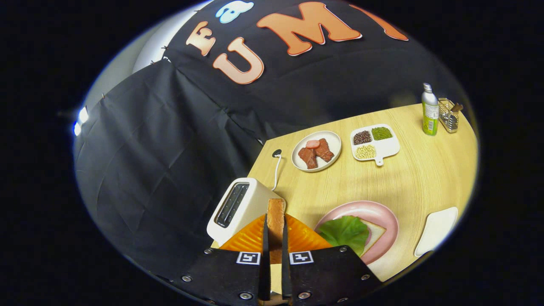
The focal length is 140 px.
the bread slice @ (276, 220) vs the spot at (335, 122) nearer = The bread slice @ (276, 220)
